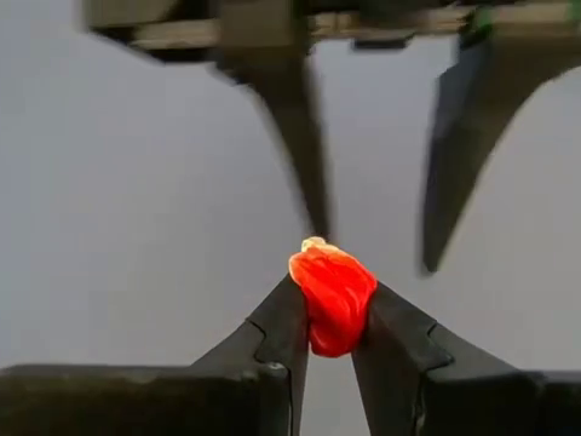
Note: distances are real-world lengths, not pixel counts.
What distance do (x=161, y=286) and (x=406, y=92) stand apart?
0.22 meters

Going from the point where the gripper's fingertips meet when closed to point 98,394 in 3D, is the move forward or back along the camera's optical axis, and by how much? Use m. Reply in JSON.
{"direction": "back", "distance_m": 0.075}

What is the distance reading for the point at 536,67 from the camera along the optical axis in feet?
0.34

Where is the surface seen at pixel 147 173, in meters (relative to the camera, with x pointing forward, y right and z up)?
(0.236, -0.087, 0.027)

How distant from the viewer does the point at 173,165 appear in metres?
0.24

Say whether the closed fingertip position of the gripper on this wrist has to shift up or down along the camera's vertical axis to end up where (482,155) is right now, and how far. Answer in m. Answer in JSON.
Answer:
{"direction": "up", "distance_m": 0.039}

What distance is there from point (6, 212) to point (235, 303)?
0.448ft

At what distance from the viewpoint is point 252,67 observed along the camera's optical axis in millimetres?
113

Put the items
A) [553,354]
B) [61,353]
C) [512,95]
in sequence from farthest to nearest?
[553,354], [61,353], [512,95]

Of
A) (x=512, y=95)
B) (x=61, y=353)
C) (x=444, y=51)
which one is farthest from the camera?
(x=444, y=51)

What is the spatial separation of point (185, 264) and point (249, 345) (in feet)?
0.54

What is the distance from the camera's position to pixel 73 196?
0.732ft

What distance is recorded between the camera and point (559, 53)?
100mm

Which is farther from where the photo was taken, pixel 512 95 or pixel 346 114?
pixel 346 114

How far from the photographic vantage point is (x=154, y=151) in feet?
0.79

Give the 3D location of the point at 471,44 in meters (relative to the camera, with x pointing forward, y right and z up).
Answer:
(0.116, 0.053, 0.051)

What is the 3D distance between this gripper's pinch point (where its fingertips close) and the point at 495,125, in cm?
7.1

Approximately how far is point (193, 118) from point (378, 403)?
224 mm

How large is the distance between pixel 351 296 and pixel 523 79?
0.08 metres

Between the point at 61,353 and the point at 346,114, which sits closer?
the point at 61,353

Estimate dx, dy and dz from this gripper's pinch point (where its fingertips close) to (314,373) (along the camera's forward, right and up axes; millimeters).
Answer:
(100, 4, -64)

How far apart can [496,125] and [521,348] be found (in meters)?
0.18

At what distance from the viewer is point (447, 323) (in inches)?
9.18

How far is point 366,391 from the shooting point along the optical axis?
0.265 feet

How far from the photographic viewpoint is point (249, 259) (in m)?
0.23

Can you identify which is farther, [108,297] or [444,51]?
[444,51]

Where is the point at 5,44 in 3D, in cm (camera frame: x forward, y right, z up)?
(25.2, -18.6, 11.3)
